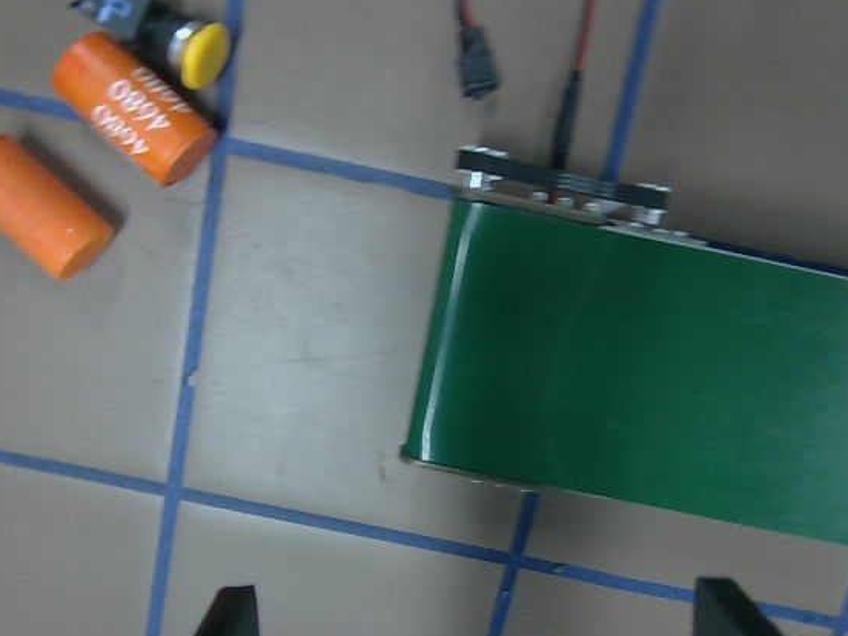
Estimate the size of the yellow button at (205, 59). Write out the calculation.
Physical span ≈ 3.3 cm
Endpoints: (205, 26), (205, 86)
Span in the image = 86 - 26 = 60 px
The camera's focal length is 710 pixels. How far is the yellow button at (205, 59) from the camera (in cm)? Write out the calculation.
Distance from the camera = focal length * physical span / span in the image = 710 * 3.3 / 60 = 39.0 cm
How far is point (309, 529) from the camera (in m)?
0.496
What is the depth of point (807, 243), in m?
0.445
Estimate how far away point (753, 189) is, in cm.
43.7
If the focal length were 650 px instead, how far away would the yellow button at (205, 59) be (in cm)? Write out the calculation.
Distance from the camera = focal length * physical span / span in the image = 650 * 3.3 / 60 = 35.8 cm
